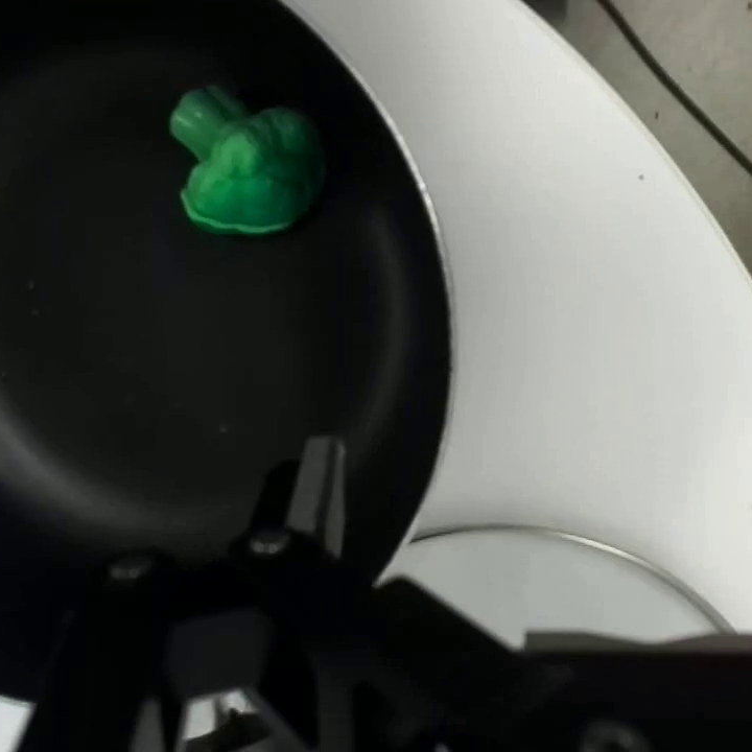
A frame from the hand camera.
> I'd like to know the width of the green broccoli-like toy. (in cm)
4.7
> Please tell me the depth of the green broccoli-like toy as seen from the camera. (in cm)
27.3
